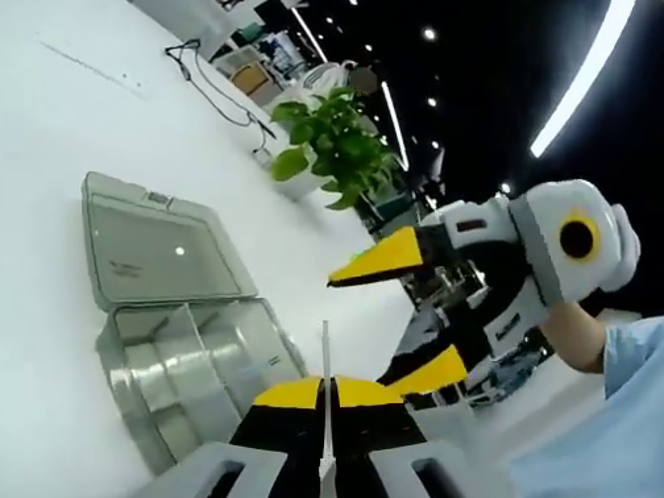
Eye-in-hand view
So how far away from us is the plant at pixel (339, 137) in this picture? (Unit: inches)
Around 24.4 in
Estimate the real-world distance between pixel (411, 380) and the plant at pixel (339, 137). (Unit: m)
Around 0.600 m
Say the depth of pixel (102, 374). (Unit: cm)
Around 11.4 cm
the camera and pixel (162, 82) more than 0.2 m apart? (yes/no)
Yes
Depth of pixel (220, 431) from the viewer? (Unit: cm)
Around 16.6 cm
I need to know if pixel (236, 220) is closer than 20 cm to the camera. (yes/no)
No
